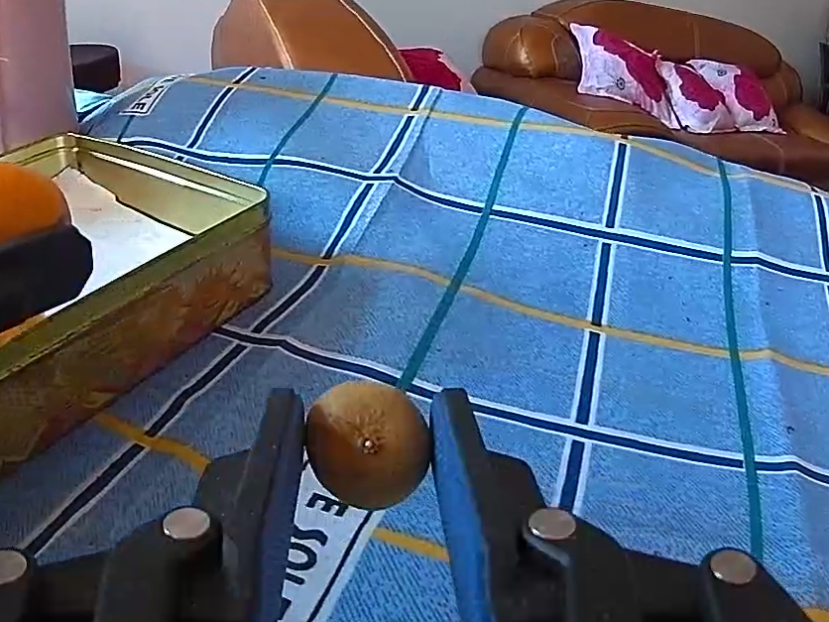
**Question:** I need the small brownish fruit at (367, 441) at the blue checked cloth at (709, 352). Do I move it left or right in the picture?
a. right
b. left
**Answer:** a

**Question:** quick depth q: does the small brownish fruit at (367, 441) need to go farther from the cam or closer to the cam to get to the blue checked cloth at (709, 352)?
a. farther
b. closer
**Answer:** a

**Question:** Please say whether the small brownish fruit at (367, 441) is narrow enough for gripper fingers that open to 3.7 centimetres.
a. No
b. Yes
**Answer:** b

